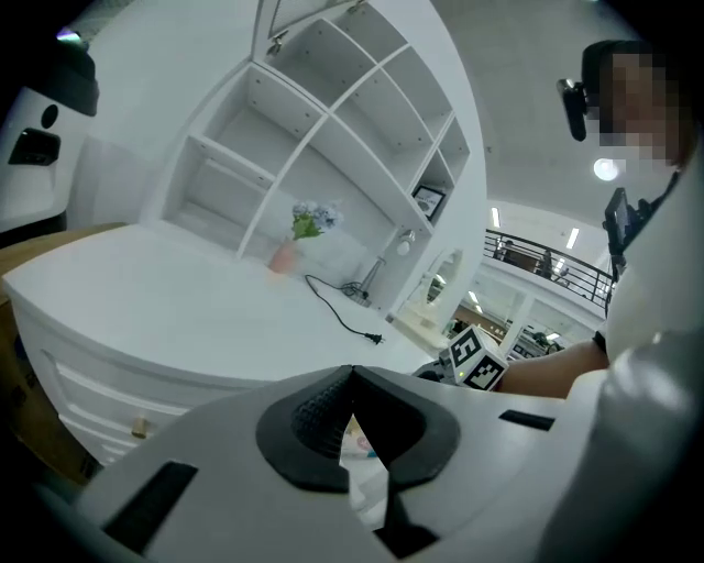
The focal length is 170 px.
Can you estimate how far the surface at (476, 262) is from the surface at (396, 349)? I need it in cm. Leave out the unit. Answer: 220.1
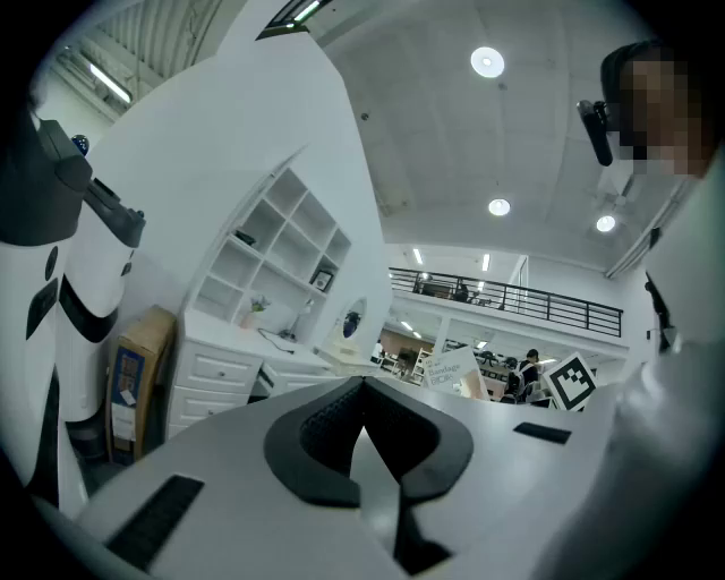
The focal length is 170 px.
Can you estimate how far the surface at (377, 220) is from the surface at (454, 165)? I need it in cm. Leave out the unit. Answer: 355.0
